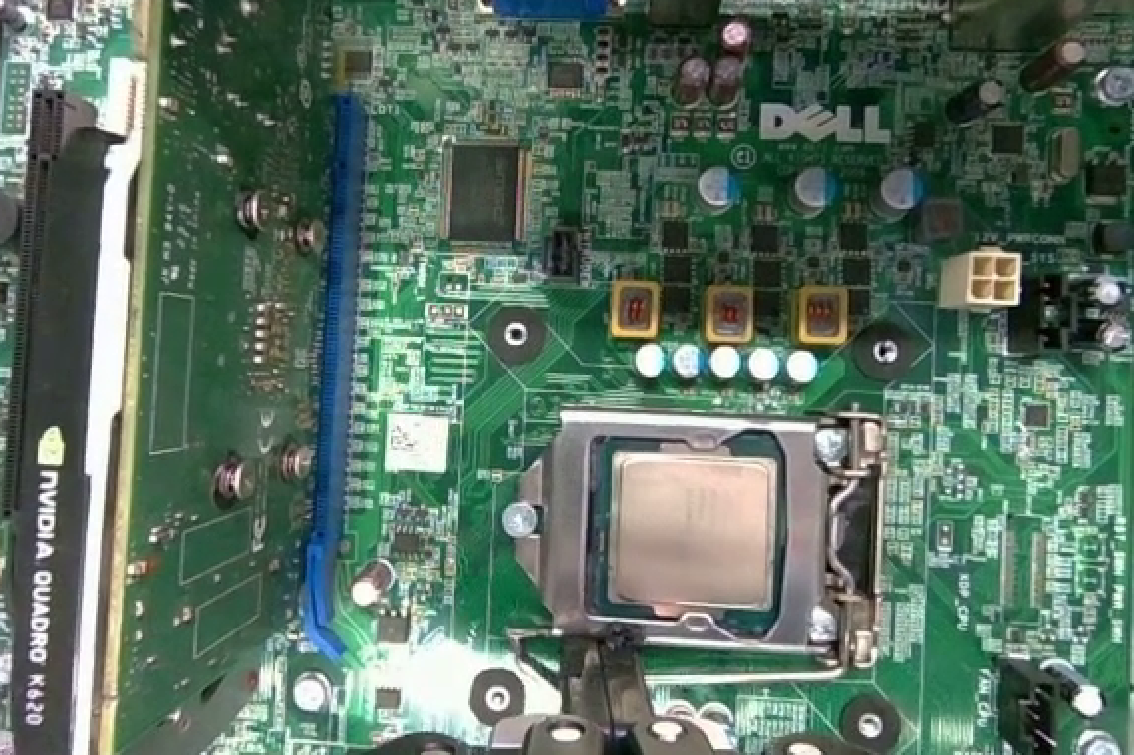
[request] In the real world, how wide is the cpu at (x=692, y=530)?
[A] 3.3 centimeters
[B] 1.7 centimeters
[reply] [A] 3.3 centimeters
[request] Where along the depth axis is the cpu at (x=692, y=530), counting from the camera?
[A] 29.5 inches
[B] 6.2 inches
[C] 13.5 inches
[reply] [B] 6.2 inches
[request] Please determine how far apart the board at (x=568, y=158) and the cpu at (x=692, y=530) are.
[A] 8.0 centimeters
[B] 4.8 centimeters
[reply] [A] 8.0 centimeters
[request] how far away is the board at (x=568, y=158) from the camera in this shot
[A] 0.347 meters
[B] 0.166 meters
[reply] [B] 0.166 meters
